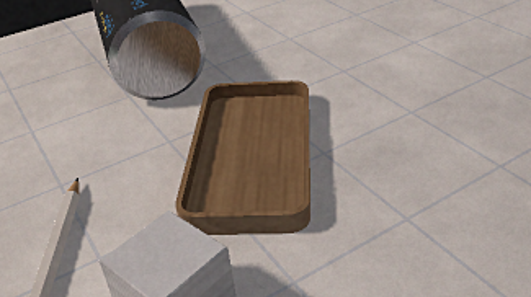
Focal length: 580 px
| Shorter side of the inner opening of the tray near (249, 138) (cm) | 5 |
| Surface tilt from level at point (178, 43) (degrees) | 90 |
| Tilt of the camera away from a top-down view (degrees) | 53 |
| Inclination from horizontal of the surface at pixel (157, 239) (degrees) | 0 |
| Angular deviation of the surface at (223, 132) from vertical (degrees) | 90 |
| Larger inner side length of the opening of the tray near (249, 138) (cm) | 10 |
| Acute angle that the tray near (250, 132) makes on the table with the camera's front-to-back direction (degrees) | 6 |
